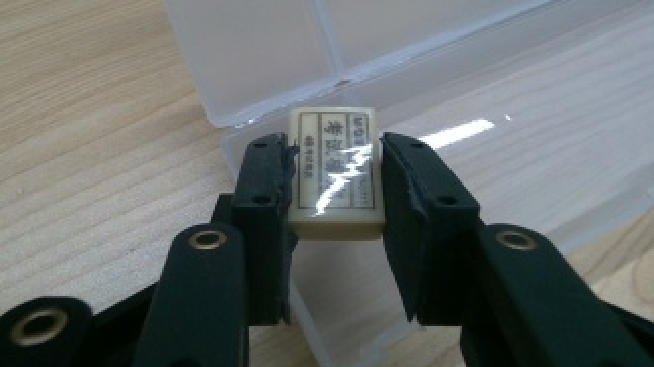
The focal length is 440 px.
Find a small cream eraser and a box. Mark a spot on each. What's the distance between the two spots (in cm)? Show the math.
Small cream eraser: pixel (337, 201), depth ~ 9.5 cm
Box: pixel (586, 128), depth ~ 15.0 cm
Gap in the image plane ~ 9.3 cm
Depth gap = 15.0 - 9.5 = 5.5 cm
Distance = sqrt(gap in the image plane**2 + depth gap**2) = sqrt(9.3**2 + 5.5**2) = 10.8 cm
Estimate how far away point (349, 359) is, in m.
0.113
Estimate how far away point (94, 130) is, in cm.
15.1
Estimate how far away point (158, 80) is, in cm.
16.3
